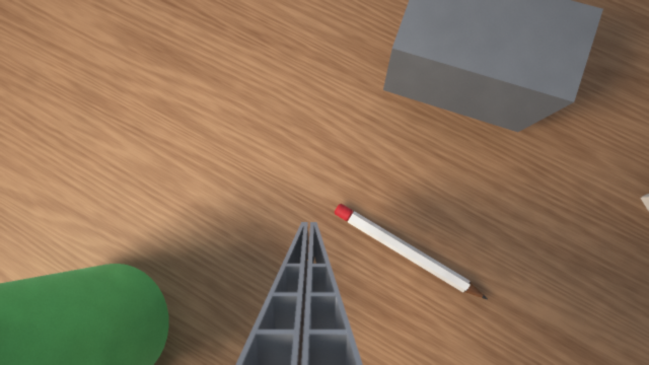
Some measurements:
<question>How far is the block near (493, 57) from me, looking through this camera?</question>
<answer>15 cm</answer>
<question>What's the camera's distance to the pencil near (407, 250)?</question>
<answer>19 cm</answer>
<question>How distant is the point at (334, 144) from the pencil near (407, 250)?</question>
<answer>7 cm</answer>
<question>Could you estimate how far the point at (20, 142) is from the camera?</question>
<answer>22 cm</answer>
